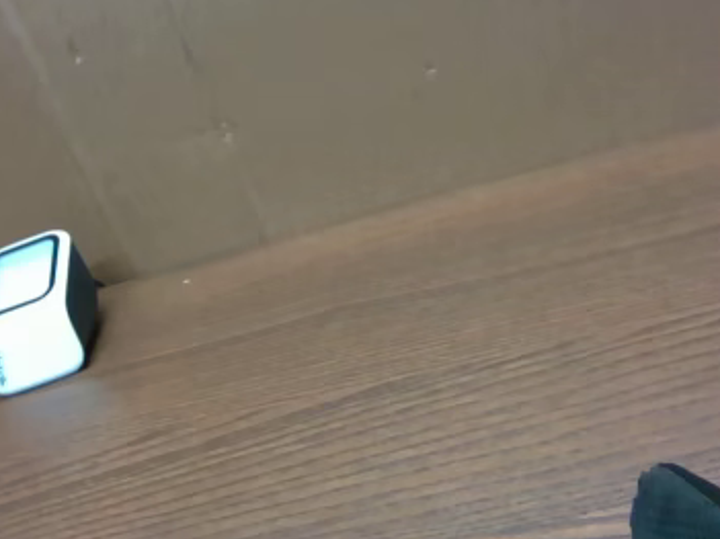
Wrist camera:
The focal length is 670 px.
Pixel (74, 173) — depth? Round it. Roughly 64 centimetres.
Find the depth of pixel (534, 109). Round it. Roughly 59 centimetres.
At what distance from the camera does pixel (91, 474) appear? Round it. Roughly 42 centimetres.
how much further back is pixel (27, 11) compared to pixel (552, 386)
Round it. Roughly 19 centimetres.
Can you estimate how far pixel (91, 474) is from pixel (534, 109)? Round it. Roughly 46 centimetres.
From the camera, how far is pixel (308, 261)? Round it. Roughly 59 centimetres.
